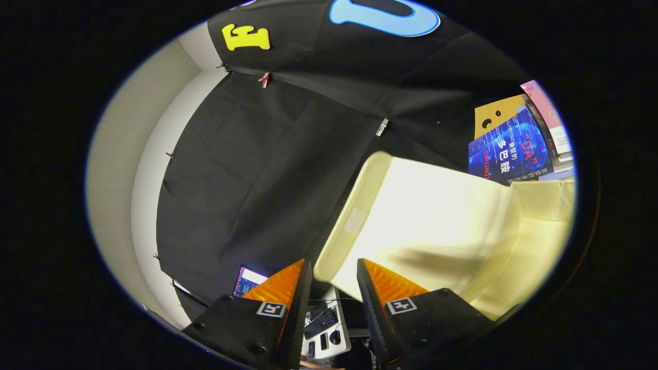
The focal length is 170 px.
How far does the lit screen near 248,280 lie from the point of view of this shot? I need it in centimeters. No need to be exact. Say it as you would aloud. -> sixty-two centimetres
How far does the point at 420,140 lie from the point of view of this shot? I need it in centimeters. No need to be exact. Say it as you would aloud. -> seventy-three centimetres
How far does the point at 316,291 lie from the point of view of this shot? I need it in centimeters. No need to be exact. Say it as you would aloud. -> eighty-two centimetres
How far does the point at 322,156 lie from the point of view of this shot? I need it in centimeters. No need to be exact. Say it as you would aloud. -> seventy-nine centimetres
How far does the point at 228,142 lie from the point of view of this shot? I need it in centimeters. No need to be exact. Say it as you would aloud. -> seventy-nine centimetres
How far does the point at 266,130 lie from the point of view of this shot? I need it in centimeters. No need to be exact. Say it as you would aloud. -> eighty centimetres
